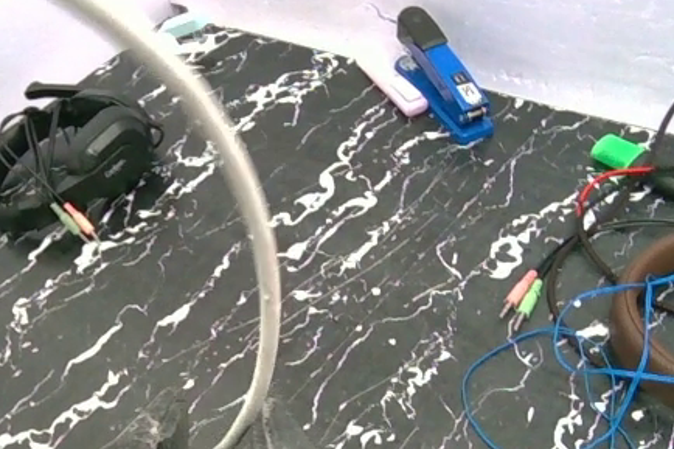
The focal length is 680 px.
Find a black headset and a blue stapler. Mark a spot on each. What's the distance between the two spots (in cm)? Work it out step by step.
Black headset: pixel (72, 151), depth ≈ 60.2 cm
Blue stapler: pixel (434, 67), depth ≈ 59.4 cm
Difference in the image plane ≈ 33.0 cm
Depth difference = 60.2 − 59.4 = 0.8 cm
Total distance = √(difference in the image plane² + depth difference²) = √(33.0² + 0.8²) = 33.0 cm
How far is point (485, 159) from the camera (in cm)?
56.6
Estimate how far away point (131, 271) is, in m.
0.578
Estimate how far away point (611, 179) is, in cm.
51.8
